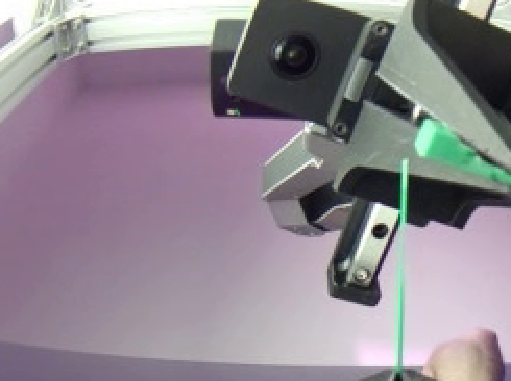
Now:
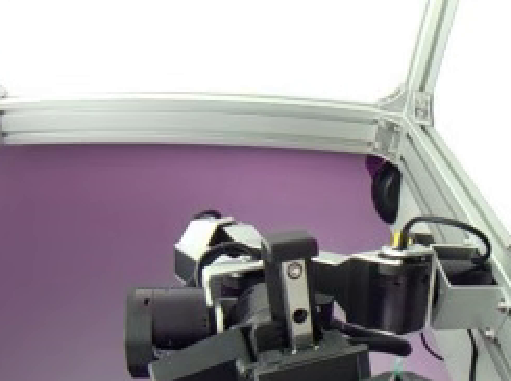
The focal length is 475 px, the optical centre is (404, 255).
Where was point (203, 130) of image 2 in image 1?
hidden
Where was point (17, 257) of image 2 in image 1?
[95, 190]
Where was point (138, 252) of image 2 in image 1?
[221, 184]
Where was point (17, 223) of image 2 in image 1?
[95, 159]
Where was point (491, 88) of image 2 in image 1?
out of view
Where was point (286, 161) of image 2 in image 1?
hidden
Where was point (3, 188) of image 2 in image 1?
[79, 127]
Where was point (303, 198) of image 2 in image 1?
hidden
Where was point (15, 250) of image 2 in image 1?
[93, 184]
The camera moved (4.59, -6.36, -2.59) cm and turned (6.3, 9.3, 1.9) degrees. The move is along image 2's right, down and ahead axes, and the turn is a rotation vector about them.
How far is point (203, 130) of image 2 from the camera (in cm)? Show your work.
In image 1: hidden, so can't triangulate
Estimated depth ≈ 66.3 cm
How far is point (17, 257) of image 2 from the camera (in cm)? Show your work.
In image 1: (95, 190)
Lens distortion: too large to triangulate
Estimated depth ≈ 159.2 cm
